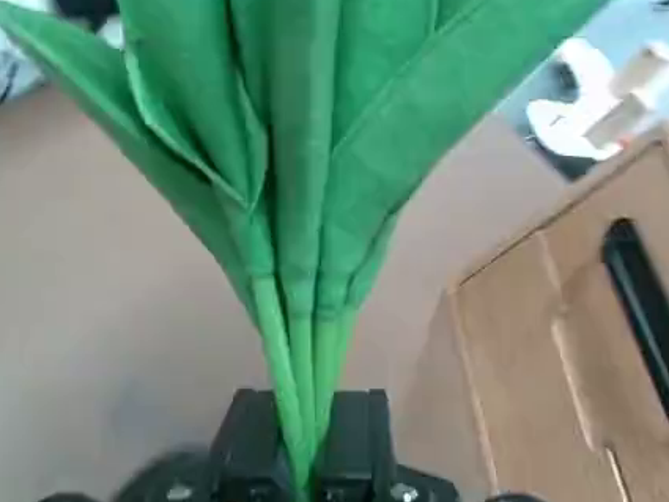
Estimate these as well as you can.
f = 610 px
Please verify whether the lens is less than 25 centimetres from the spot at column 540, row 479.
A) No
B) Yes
A)
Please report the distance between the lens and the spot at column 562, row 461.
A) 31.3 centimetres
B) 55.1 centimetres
B)
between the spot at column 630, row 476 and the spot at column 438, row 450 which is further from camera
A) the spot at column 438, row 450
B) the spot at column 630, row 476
A)
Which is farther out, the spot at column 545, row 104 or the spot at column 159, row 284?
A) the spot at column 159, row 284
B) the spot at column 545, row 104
B)
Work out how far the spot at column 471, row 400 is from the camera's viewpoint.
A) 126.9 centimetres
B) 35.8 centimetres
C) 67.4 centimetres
C)
